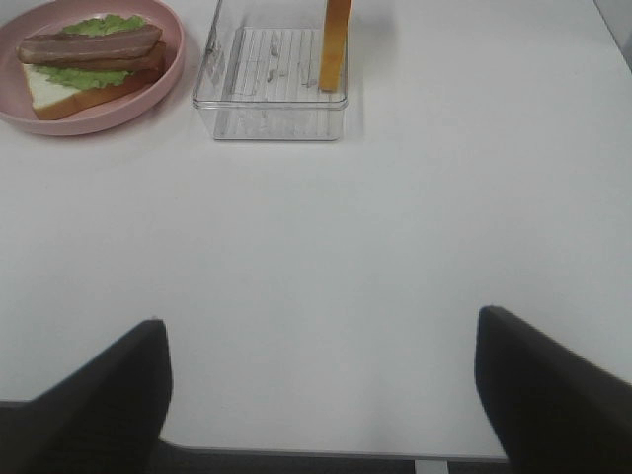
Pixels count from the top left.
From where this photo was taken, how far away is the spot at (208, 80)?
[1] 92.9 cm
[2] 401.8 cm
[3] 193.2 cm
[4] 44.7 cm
[4] 44.7 cm
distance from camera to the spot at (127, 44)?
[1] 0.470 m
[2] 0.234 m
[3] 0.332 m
[1] 0.470 m
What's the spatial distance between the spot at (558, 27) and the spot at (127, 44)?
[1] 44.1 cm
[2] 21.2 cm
[1] 44.1 cm
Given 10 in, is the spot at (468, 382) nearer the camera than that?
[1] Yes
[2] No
[2] No
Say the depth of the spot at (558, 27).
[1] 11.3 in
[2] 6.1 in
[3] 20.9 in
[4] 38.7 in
[3] 20.9 in
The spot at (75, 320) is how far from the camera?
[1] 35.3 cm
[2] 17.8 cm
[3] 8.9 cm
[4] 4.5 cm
[1] 35.3 cm
